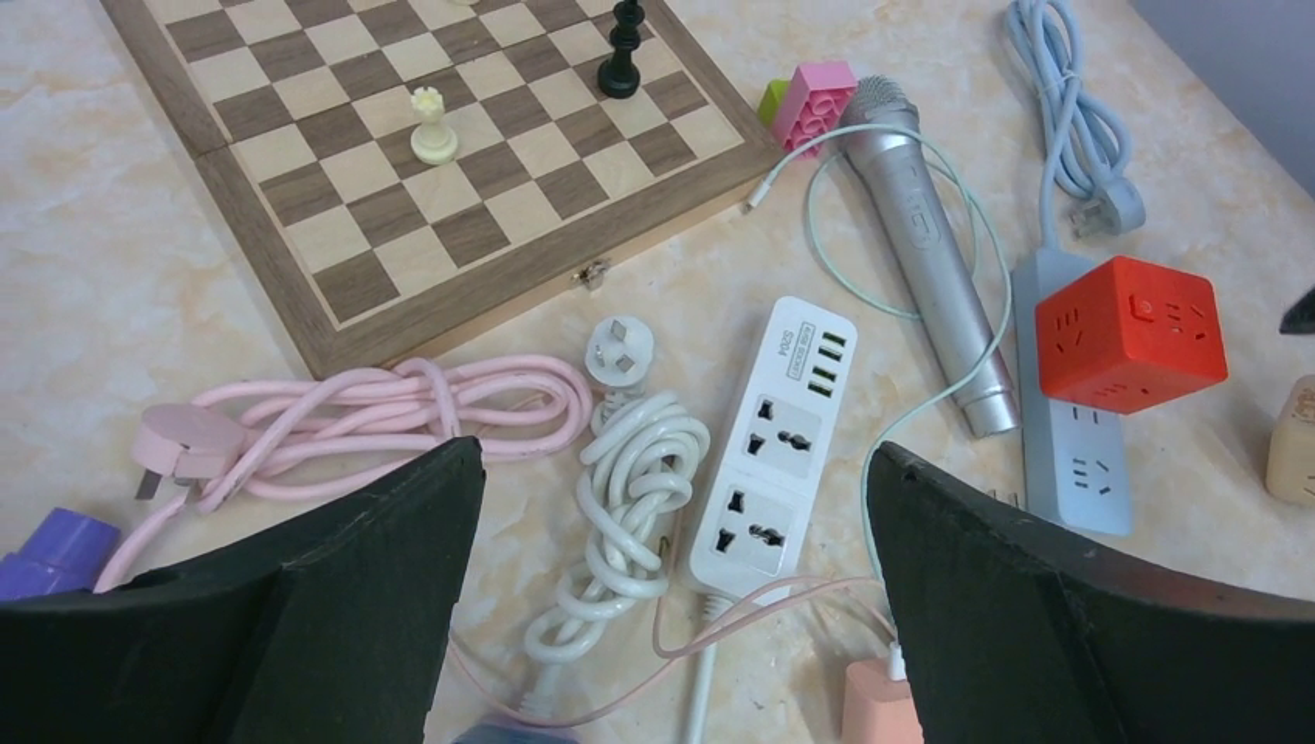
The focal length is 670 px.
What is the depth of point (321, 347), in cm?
31.1
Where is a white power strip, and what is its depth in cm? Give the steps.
Location: (769, 458)
Edges: (729, 597), (812, 306)
Size in the image = √((812 − 729)² + (597 − 306)²) = 303 px
Actual size ≈ 15.7 cm
Distance from the camera = focal length × actual size / size in the image = 670 × 15.7 / 303 = 34.7 cm
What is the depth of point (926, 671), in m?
0.11
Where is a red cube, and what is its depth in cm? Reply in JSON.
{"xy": [1129, 340], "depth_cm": 32.1}
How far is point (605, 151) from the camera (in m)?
0.38
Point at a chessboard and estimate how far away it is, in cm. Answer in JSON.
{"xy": [403, 251], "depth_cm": 33.6}
